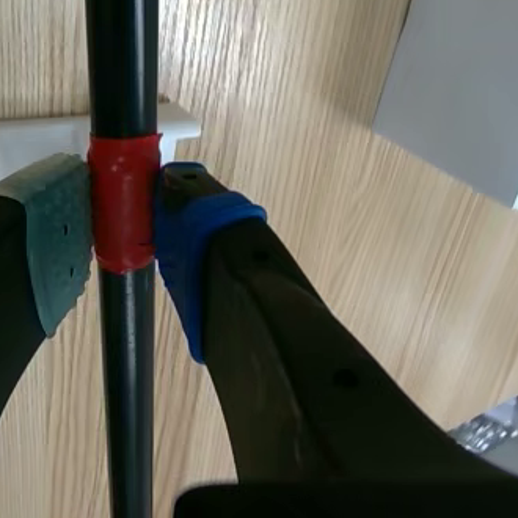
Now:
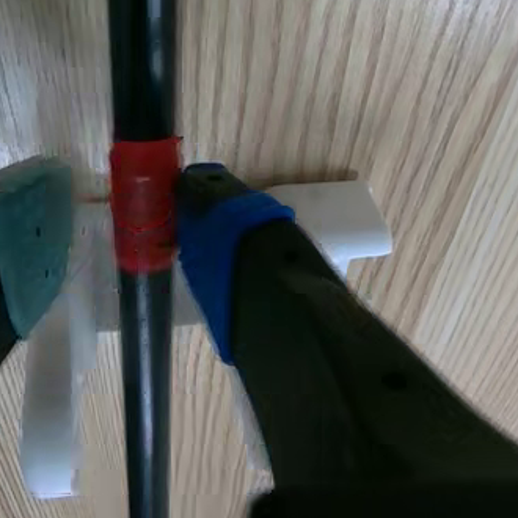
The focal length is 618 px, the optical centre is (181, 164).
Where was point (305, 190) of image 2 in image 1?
hidden
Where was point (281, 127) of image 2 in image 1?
hidden
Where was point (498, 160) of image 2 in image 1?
[255, 95]
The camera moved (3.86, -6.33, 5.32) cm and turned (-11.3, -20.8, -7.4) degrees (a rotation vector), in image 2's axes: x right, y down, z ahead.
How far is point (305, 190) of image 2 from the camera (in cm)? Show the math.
In image 1: hidden, so can't triangulate
Depth by eye ≈ 15.0 cm
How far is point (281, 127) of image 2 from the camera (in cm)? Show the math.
In image 1: hidden, so can't triangulate
Depth by eye ≈ 14.6 cm
